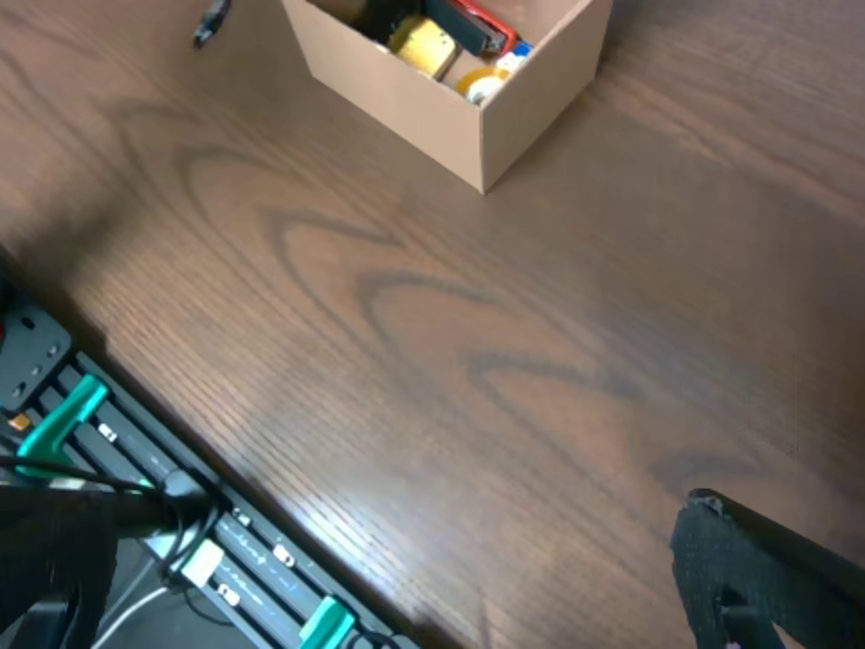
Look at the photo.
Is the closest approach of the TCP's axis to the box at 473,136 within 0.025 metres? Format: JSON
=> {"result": false}
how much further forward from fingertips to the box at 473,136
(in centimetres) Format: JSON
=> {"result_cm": 33.0}
